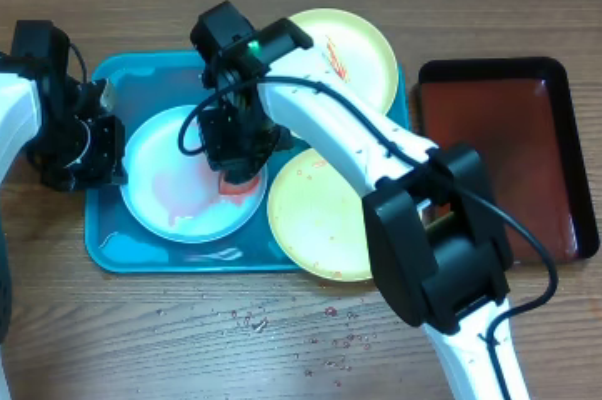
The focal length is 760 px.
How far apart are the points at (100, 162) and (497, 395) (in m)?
0.462
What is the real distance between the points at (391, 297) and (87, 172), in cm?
37.9
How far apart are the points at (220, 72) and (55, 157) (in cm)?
21.5
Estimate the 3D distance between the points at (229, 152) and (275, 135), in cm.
6.0
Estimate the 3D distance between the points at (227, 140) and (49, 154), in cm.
19.6
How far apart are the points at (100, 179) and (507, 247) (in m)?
0.450
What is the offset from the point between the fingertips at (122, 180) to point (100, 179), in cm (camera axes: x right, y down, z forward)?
-1.5, 0.0, -8.5
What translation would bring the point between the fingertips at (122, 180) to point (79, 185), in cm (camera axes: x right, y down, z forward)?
-4.1, 0.7, -7.7
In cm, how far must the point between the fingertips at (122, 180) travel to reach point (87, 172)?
10.4
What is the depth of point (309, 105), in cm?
63.3
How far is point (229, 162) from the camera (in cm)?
84.6
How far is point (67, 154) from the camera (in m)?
0.812
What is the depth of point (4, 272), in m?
0.554
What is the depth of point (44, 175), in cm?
86.9
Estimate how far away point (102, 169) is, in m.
0.836
